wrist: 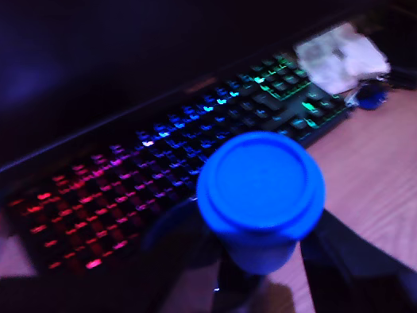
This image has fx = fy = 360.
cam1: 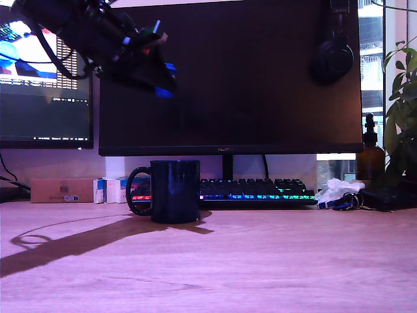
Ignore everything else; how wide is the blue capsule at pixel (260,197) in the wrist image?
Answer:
Best guess: 3.4 centimetres.
